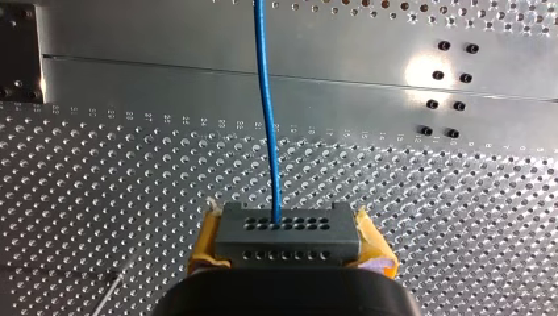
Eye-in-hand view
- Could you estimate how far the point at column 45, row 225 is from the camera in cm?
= 47.2
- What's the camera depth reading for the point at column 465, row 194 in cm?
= 46.6
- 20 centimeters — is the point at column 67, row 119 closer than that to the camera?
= No
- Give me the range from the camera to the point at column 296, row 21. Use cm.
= 40.5
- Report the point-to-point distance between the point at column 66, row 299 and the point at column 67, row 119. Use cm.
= 23.4
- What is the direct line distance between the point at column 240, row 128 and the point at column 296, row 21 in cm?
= 12.6
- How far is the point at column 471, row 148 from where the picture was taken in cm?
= 44.9
